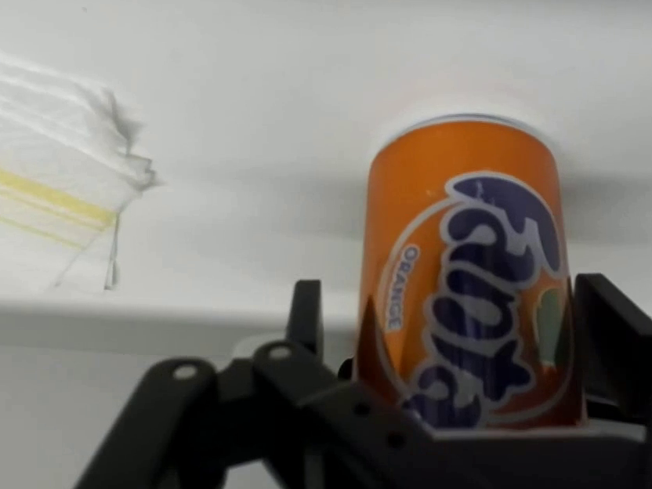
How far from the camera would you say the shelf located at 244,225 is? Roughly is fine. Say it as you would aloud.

two hundred twenty-four millimetres

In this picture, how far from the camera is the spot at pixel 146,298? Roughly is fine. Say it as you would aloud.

three hundred four millimetres

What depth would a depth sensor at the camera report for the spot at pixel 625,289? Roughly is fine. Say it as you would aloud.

two hundred forty-three millimetres

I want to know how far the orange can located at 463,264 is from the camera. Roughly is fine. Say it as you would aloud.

one hundred thirty-four millimetres

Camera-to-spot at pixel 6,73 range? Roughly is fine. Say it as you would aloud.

one hundred sixty millimetres

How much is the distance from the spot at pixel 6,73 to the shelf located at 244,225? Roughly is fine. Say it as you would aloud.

ninety-four millimetres

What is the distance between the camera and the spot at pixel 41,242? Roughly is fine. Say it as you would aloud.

two hundred fifty-one millimetres

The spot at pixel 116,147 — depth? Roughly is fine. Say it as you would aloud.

one hundred eighty-four millimetres

